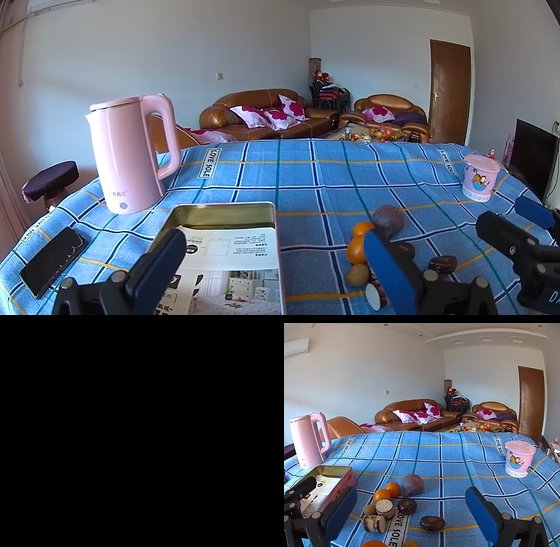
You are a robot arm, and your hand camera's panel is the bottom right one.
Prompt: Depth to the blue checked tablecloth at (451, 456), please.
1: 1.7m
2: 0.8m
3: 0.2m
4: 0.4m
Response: 4

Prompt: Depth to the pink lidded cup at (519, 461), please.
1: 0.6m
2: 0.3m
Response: 2

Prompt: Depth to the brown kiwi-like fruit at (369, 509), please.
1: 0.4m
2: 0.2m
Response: 2

